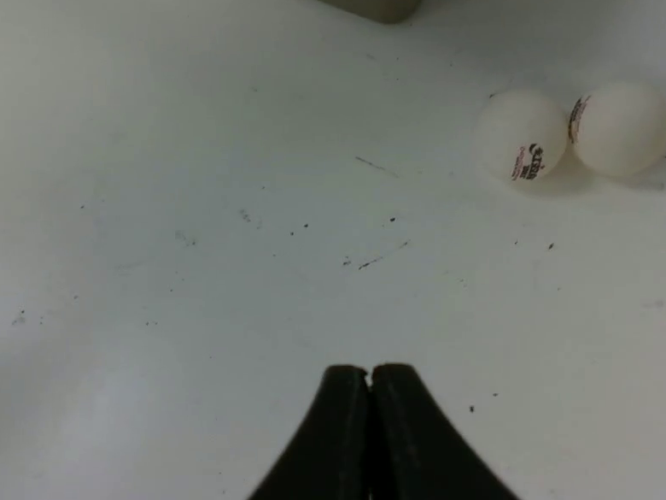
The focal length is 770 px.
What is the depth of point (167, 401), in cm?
33.6
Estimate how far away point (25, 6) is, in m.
0.42
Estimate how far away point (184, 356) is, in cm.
34.1
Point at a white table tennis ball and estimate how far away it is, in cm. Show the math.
Pixel: (619, 121)
Opposite edges: (601, 87), (642, 169)
Apparent span = √((642 - 601)² + (169 - 87)²) = 92 px
Physical span ≈ 3.8 cm
Distance = focal length · physical span / apparent span = 770 · 3.8 / 92 = 31.8 cm
